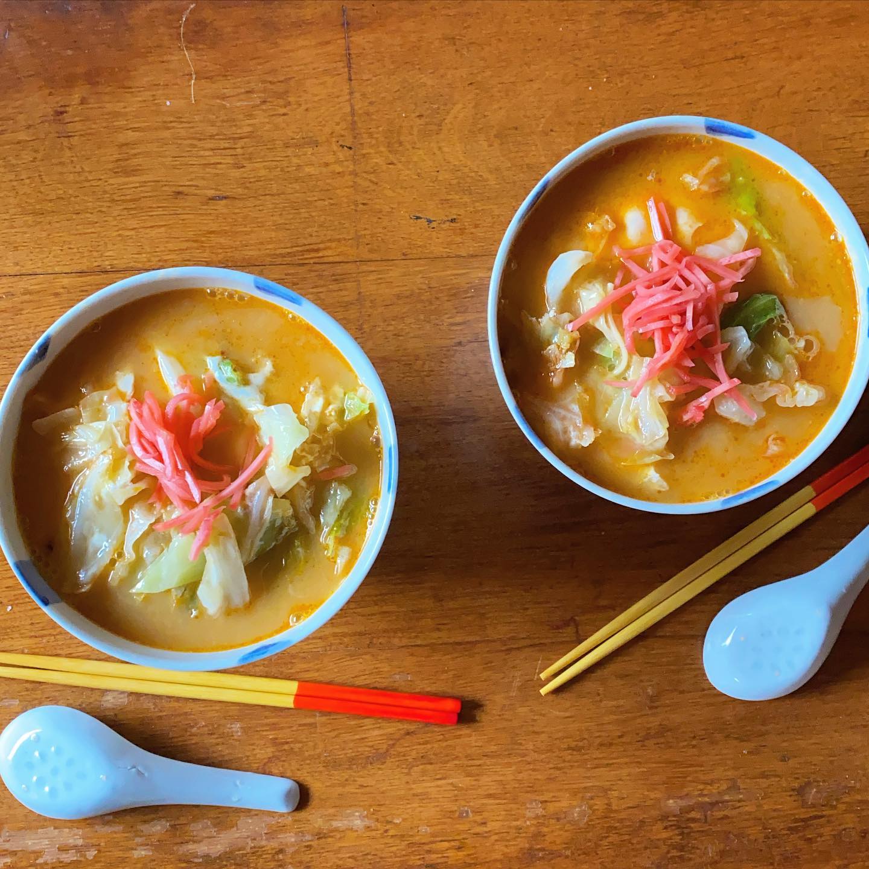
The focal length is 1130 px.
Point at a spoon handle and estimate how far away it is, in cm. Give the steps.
Position in the image: (212, 786)
Edge pixels: (142, 777), (297, 796)
Size in pixels = √((297 − 142)² + (796 − 777)²) = 156 px
True size ≈ 7.2 cm
Depth = focal length × true size / size in pixels = 1130 × 7.2 / 156 = 52.2 cm
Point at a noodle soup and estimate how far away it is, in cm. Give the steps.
Position in the image: (678, 319)
Edge pixels: (673, 501), (683, 134)
Size in pixels = √((683 − 673)² + (501 − 134)²) = 367 px
True size ≈ 15.7 cm
Depth = focal length × true size / size in pixels = 1130 × 15.7 / 367 = 48.3 cm
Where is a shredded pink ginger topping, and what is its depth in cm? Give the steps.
Position in the image: (677, 315)
Edge pixels: (651, 200), (701, 419)
Size in pixels = √((701 − 651)² + (419 − 200)²) = 225 px
True size ≈ 9.3 cm
Depth = focal length × true size / size in pixels = 1130 × 9.3 / 225 = 46.7 cm
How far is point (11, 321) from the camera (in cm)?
52.2
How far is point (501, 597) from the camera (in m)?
0.533
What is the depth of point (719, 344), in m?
0.470
